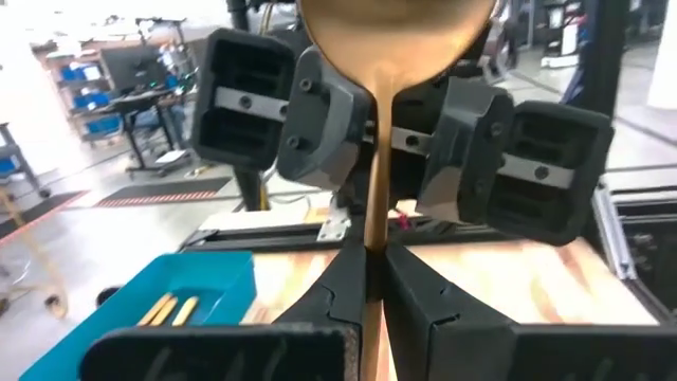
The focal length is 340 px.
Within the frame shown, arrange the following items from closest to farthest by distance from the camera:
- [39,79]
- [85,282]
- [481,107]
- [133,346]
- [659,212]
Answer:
[133,346]
[481,107]
[659,212]
[85,282]
[39,79]

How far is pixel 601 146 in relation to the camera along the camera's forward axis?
14.6 cm

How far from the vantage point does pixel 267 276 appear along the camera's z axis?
0.592 m

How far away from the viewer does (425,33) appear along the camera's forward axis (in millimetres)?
91

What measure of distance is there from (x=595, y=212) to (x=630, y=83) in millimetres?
5405

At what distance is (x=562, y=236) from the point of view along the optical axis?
0.147 meters

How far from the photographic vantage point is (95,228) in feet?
10.022

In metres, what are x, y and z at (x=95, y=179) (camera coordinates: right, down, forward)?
(-3.193, -0.186, 4.407)

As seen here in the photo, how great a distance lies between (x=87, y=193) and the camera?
3.992 metres

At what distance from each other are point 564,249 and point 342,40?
580mm

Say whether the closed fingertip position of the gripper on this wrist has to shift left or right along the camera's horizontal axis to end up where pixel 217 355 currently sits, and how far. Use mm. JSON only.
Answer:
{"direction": "left", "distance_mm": 23}

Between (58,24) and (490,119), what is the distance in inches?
237.35

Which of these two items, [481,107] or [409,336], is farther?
[481,107]

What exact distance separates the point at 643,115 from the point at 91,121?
6789 millimetres

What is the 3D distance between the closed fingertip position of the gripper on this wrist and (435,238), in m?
0.519

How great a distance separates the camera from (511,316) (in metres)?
0.432

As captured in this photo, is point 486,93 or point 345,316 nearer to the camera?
point 345,316

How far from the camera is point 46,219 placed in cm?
342.8

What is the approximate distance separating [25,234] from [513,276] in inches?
163.99

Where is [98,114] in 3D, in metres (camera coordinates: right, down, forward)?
(-3.454, -1.123, 4.828)

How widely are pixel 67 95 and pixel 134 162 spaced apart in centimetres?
136.3

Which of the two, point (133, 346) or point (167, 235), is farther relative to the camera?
point (167, 235)

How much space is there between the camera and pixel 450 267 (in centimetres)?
54.0

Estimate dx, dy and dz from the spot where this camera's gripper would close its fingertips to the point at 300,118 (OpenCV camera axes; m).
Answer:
(-0.027, -0.051, 0.035)

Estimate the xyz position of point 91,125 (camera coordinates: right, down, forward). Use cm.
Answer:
(-360.9, -98.5, 489.3)

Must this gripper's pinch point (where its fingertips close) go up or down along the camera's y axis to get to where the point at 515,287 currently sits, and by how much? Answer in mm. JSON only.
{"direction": "down", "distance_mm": 112}

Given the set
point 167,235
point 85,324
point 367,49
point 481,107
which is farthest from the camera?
point 167,235
